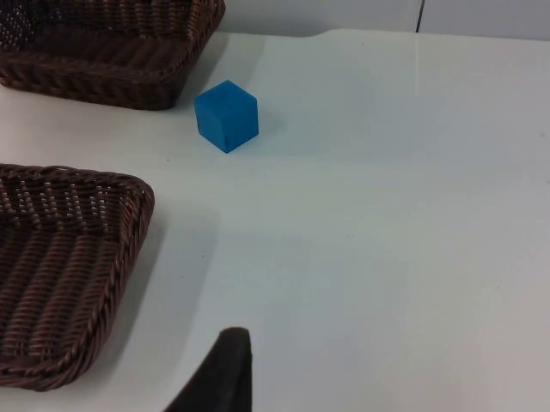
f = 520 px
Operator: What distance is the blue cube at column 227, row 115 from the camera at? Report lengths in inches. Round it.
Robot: Maybe 21 in.
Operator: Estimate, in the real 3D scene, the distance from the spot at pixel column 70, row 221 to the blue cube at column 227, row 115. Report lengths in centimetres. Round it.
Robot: Roughly 18 cm.
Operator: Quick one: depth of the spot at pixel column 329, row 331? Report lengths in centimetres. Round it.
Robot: Roughly 43 cm.
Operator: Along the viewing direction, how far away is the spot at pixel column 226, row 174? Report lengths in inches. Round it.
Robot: About 22 in.
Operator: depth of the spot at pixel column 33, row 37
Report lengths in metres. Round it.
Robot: Approximately 0.70 m.
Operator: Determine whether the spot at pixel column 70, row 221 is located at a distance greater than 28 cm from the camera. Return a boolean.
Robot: true
